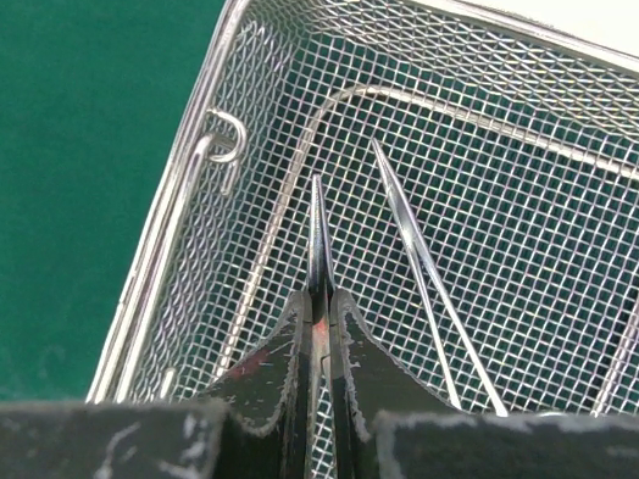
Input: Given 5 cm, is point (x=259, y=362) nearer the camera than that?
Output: No
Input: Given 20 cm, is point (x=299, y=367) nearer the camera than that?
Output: Yes
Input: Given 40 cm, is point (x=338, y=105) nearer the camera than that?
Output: Yes
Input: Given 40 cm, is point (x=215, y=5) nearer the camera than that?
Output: Yes
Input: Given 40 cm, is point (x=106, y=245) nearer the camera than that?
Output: Yes
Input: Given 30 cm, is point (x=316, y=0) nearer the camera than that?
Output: Yes
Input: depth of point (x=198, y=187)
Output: About 18.4 cm
